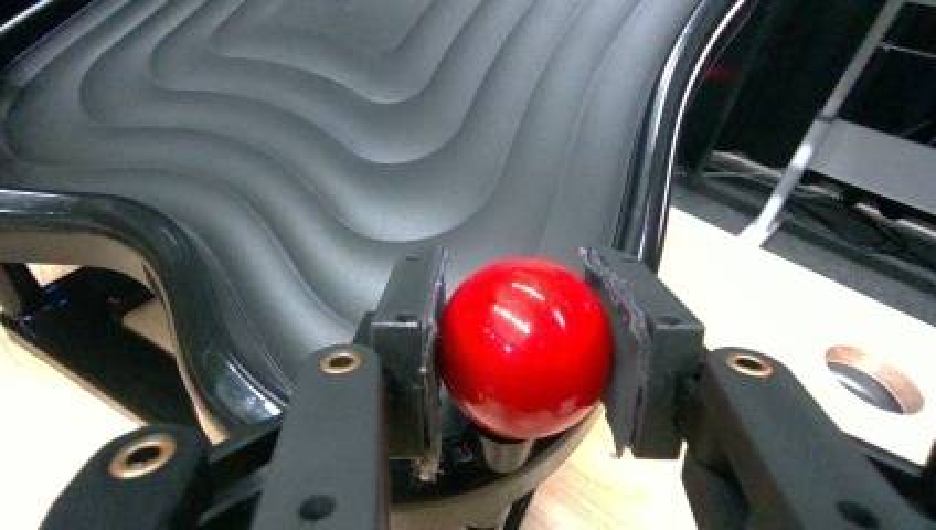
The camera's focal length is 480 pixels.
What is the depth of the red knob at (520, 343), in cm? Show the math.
Actual size: about 3.1 cm
Opposite edges: (480, 270), (568, 428)
Apparent size = sqrt((568 - 480)^2 + (428 - 270)^2) = 181 px
Distance from the camera = focal length * actual size / apparent size = 480 * 3.1 / 181 = 8.2 cm
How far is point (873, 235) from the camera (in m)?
1.54
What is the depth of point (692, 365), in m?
0.07
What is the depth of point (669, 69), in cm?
14.7
